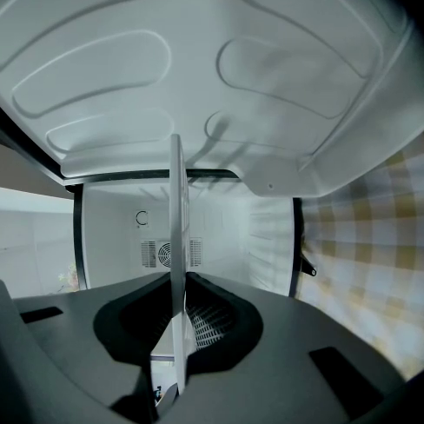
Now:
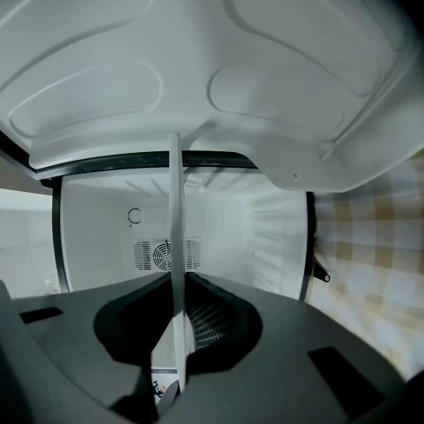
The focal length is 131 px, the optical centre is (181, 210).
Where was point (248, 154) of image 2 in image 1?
[236, 171]
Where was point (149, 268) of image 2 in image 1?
[154, 265]
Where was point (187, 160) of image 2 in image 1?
[190, 174]
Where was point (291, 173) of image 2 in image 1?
[270, 184]
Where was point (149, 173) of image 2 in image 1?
[159, 182]
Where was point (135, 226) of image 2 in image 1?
[142, 227]
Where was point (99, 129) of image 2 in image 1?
[123, 152]
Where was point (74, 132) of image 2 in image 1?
[101, 152]
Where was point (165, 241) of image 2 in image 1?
[169, 240]
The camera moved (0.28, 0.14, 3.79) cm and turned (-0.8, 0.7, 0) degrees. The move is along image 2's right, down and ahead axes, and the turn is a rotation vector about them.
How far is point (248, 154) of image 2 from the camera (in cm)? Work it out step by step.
Match in image 1: (236, 171)
Lens distortion: too large to triangulate
Depth ~ 9.8 cm
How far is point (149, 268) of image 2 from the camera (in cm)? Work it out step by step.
Match in image 1: (154, 265)
Lens distortion: small
Without the rotation = (154, 265) rotated by (0.8, -0.7, 0) degrees = (152, 263)
Shift in y = 263 - 268 = -5 px, too small to triangulate
Depth ~ 35.4 cm
